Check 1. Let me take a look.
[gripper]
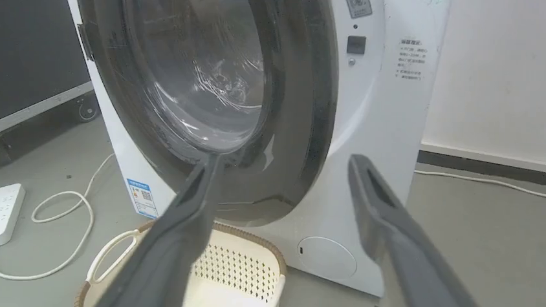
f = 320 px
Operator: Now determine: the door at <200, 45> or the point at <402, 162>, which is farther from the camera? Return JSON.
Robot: {"estimate": "door at <200, 45>"}
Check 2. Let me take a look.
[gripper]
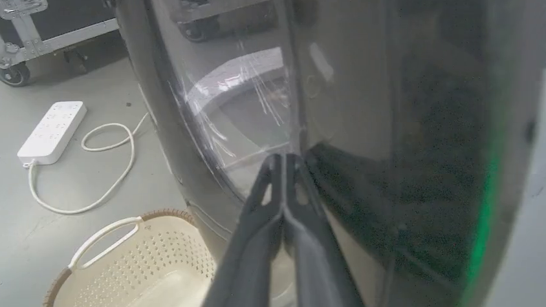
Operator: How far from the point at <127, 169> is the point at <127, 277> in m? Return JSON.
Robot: {"estimate_m": 0.328}
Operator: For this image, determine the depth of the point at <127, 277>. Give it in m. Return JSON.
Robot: {"estimate_m": 0.544}
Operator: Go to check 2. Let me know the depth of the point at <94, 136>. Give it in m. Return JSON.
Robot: {"estimate_m": 0.887}
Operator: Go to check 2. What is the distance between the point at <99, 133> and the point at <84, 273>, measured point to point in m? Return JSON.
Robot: {"estimate_m": 0.533}
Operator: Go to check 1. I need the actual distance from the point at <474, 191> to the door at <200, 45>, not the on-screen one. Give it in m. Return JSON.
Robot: {"estimate_m": 0.824}
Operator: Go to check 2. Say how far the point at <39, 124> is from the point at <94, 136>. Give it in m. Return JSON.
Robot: {"estimate_m": 0.161}
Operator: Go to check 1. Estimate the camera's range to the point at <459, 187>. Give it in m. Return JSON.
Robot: {"estimate_m": 0.898}
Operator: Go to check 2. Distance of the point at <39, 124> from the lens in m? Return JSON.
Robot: {"estimate_m": 0.885}
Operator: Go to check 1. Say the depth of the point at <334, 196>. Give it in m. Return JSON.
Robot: {"estimate_m": 0.515}
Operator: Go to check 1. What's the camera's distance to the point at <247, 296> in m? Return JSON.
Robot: {"estimate_m": 0.626}
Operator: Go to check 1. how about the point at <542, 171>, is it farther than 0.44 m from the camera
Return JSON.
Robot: {"estimate": true}
